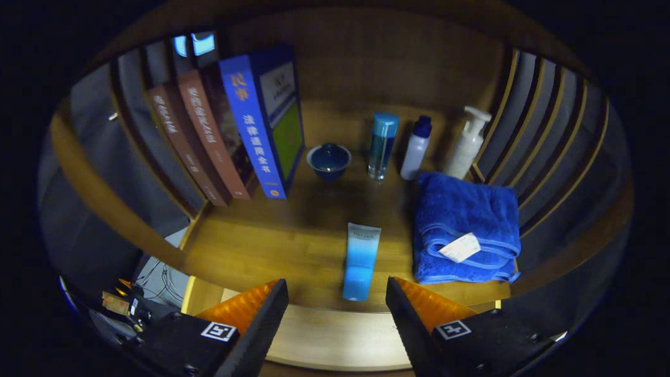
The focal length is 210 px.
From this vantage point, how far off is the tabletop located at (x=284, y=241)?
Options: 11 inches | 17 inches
11 inches
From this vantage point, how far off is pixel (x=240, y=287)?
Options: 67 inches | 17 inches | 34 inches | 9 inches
9 inches
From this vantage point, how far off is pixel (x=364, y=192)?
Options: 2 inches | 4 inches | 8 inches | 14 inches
14 inches
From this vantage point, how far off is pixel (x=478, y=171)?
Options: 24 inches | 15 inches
15 inches
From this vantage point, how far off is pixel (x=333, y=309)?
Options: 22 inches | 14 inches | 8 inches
8 inches
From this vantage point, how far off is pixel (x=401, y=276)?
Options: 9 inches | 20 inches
9 inches
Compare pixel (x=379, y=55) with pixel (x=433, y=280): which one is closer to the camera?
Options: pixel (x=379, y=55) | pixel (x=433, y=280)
pixel (x=433, y=280)
